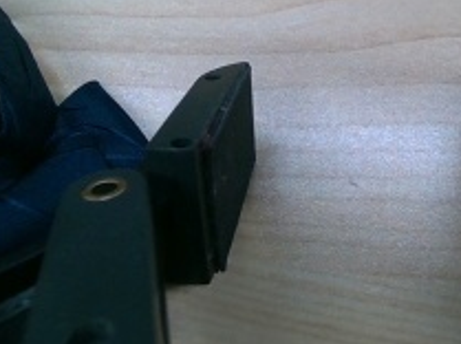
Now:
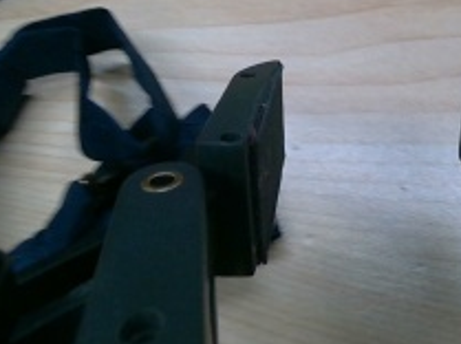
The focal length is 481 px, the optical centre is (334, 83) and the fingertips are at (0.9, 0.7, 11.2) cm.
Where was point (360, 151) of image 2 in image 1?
[300, 136]
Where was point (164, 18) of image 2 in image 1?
out of view
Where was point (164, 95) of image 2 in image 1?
[41, 72]
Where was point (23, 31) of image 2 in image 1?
out of view
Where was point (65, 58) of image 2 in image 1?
out of view
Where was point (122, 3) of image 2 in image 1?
out of view
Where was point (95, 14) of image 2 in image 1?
out of view
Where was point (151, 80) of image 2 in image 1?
[25, 53]
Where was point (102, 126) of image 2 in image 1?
out of view
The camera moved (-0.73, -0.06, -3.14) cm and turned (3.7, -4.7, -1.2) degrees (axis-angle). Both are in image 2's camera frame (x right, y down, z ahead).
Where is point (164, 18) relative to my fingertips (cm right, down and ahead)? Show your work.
In image 1: out of view, so can't triangulate
Estimated depth: about 17.4 cm
Right of the camera = (x - centre x) * depth / focal length = (164 - 334) * 17.4 / 481 = -6.1 cm
Down from the camera = (y - centre y) * depth / focal length = (18 - 83) * 17.4 / 481 = -2.4 cm
From the fingertips = (right, down, depth) - fingertips = (-6.1, -2.4, 17.4) - (0.9, 0.7, 11.2) = (-7.0, -3.1, 6.2) cm
Between the fingers? no
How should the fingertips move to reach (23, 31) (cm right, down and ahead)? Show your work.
In image 1: out of view, so can't triangulate
Estimated depth: about 14.2 cm
Right of the camera = (x - centre x) * depth / focal length = (23 - 334) * 14.2 / 481 = -9.2 cm
Down from the camera = (y - centre y) * depth / focal length = (31 - 83) * 14.2 / 481 = -1.5 cm
From the fingertips = (right, down, depth) - fingertips = (-9.2, -1.5, 14.2) - (0.9, 0.7, 11.2) = (-10.1, -2.2, 3.0) cm
Between the fingers? no
